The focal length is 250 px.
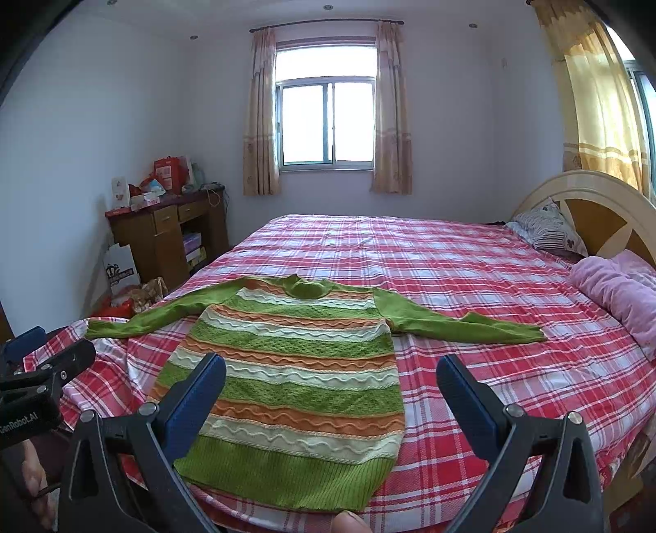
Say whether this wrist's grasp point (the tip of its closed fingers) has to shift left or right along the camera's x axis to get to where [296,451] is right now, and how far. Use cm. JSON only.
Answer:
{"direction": "left", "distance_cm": 4.5}

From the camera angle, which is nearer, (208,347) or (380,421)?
(380,421)

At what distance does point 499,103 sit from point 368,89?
135.2 centimetres

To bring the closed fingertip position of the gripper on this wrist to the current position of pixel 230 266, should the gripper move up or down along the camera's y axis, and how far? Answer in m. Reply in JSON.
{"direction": "up", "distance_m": 0.091}

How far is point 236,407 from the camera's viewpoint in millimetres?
327

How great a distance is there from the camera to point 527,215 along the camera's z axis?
1.279 metres

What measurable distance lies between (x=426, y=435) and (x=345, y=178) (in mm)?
2339

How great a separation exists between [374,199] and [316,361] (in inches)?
85.49

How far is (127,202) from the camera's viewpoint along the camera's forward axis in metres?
1.417

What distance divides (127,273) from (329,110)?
234.5 cm

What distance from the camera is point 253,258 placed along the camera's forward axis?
0.870 metres

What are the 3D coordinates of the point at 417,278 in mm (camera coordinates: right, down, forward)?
(262, -12, 730)

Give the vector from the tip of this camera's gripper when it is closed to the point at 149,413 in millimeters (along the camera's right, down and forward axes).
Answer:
(-64, 9, -68)

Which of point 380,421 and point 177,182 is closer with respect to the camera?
point 380,421

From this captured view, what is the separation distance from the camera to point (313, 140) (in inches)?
87.92

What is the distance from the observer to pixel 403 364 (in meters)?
0.406

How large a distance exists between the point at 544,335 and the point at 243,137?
8.737ft

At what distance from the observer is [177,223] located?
5.509 feet

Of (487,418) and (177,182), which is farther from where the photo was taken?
(177,182)

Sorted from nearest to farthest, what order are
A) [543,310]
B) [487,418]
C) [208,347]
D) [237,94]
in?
[487,418], [208,347], [543,310], [237,94]

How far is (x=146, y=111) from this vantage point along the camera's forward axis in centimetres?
150.9

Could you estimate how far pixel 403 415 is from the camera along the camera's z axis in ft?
1.015

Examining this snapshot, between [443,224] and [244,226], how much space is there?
199.4cm

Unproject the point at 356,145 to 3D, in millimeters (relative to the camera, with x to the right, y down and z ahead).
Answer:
(254, -1351, 2219)

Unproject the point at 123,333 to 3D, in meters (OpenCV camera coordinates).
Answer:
(-0.487, 0.120, 0.436)

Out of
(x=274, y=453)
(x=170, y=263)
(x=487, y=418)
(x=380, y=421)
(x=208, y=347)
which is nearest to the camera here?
(x=487, y=418)

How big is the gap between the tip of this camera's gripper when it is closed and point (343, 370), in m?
0.288
